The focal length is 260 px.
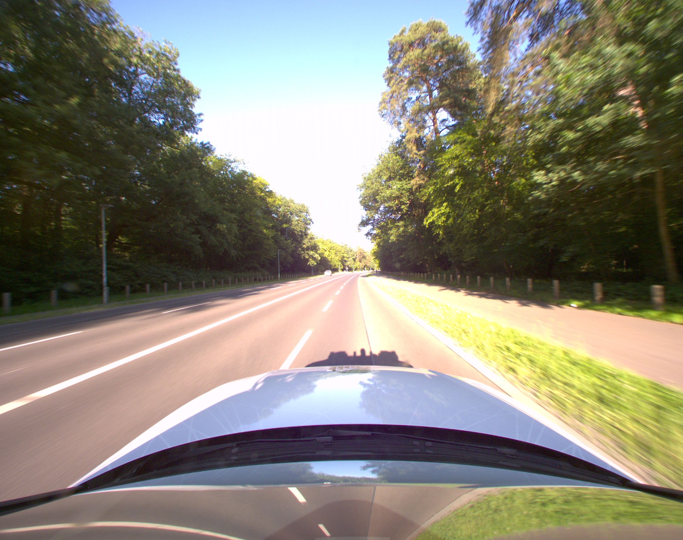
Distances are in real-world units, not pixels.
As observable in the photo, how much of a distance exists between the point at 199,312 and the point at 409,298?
9070 millimetres

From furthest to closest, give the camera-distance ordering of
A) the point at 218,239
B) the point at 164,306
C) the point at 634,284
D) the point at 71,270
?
the point at 218,239 > the point at 71,270 > the point at 164,306 > the point at 634,284

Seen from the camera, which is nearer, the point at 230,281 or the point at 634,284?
the point at 634,284

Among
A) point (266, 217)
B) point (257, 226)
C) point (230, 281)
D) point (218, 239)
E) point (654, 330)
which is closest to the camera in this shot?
point (654, 330)

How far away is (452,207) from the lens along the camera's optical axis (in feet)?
56.1

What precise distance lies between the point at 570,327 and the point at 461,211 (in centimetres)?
1323

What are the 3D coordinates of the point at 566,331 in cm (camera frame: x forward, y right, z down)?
(581, 500, 141)

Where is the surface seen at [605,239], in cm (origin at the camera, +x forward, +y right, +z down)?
(976, 989, -109)

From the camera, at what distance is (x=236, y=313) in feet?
30.1

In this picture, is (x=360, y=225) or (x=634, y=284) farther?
(x=360, y=225)

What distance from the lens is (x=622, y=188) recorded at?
336 inches

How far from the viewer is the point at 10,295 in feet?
38.3

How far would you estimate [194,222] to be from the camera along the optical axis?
25162 mm

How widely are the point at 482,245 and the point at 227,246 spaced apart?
85.3 feet

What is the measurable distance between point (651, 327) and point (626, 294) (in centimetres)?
342

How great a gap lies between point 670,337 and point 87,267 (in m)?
26.3

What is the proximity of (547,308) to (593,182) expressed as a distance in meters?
4.04

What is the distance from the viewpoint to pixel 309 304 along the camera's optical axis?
11.5 metres

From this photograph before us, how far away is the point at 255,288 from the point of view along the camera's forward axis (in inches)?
855

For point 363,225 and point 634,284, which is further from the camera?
point 363,225

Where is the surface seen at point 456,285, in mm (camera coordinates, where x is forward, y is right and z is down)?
(19731, 8499, 1322)

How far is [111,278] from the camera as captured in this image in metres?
16.6

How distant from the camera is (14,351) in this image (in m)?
5.01
